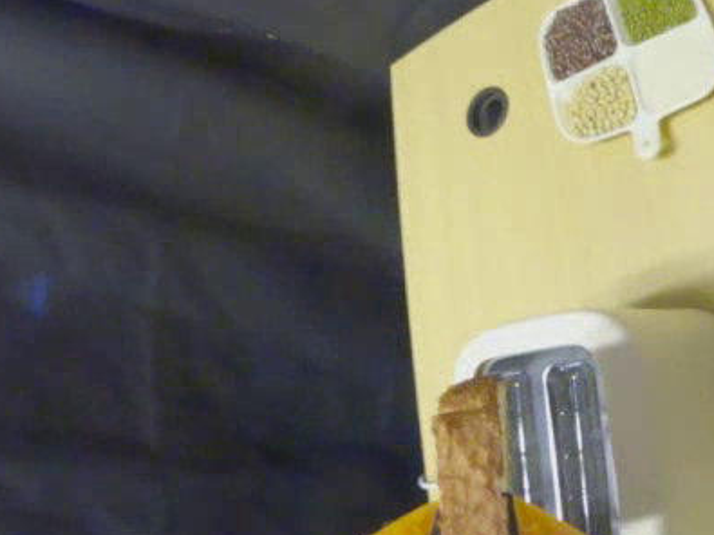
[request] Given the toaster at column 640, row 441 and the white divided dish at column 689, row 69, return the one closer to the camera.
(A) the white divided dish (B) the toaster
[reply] B
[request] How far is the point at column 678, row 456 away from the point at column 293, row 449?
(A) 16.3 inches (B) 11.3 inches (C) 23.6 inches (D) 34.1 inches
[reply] C
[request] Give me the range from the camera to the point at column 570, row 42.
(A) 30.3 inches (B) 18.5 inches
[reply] B
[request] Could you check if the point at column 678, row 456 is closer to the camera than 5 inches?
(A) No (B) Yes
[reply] A
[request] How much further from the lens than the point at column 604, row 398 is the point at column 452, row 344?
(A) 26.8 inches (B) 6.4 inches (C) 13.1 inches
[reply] C
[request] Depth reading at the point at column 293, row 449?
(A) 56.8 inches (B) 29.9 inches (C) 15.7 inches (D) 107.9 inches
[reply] B
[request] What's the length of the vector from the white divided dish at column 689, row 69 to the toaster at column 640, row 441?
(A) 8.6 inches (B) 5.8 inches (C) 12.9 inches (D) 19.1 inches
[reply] C
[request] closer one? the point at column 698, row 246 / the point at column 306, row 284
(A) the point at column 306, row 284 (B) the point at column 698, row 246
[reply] B
